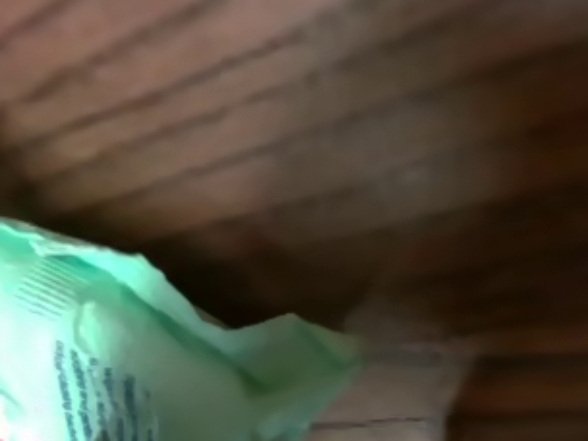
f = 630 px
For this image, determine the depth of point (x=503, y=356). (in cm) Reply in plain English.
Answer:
Somewhere near 9.2 cm.
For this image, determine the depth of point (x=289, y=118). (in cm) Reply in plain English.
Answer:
Somewhere near 9.4 cm.
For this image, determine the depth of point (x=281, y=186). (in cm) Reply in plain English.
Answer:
Somewhere near 9.7 cm.
